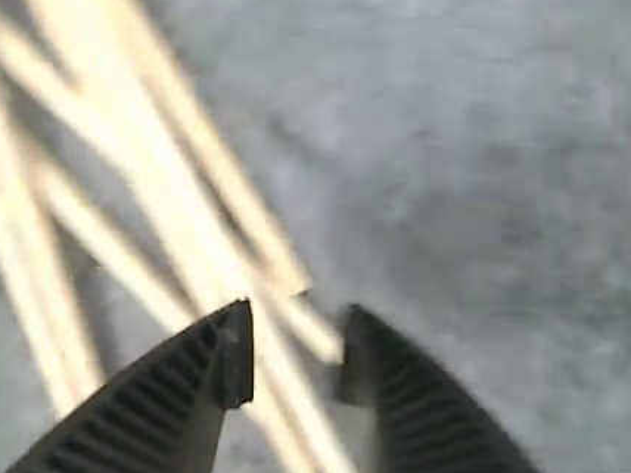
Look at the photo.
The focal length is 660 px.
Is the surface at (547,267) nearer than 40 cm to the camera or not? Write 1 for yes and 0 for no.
1
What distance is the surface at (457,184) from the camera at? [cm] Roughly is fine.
15 cm
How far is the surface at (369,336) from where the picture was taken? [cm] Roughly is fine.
12 cm
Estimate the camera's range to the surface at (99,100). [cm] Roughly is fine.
15 cm
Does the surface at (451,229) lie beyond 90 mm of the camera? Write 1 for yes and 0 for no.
1
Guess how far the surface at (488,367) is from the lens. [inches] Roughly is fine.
6 in
